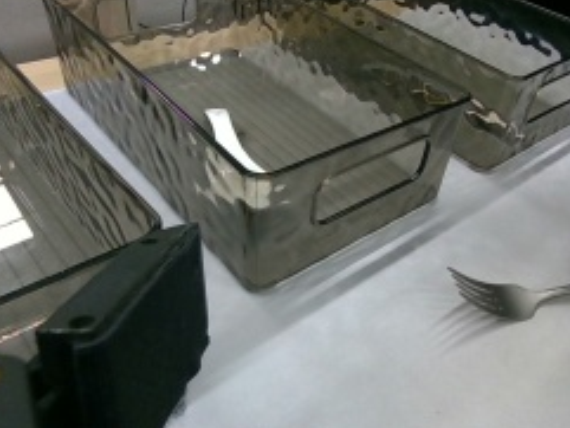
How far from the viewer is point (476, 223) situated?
0.32m

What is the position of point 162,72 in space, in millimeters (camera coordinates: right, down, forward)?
(-100, -118, 445)

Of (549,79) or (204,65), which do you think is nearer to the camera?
(549,79)

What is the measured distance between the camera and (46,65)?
1.494ft

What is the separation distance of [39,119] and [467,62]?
25.5 cm

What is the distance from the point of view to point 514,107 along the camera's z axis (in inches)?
12.70

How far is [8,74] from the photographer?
0.946 ft

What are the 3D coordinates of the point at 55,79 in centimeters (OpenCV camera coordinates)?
(-17.9, -10.7, 43.4)

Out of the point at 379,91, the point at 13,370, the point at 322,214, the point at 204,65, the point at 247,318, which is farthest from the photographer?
the point at 204,65

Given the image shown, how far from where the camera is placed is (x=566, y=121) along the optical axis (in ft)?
1.33

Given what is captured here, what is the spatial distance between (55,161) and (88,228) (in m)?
0.04

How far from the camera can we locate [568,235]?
12.32 inches

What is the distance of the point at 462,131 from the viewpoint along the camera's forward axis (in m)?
0.36

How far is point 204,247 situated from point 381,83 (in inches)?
6.32

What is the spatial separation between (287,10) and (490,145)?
18.5cm

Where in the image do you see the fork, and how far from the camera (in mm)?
(500, 294), 266 mm

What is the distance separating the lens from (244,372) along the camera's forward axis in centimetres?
23.4

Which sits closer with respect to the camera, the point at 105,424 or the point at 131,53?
the point at 105,424
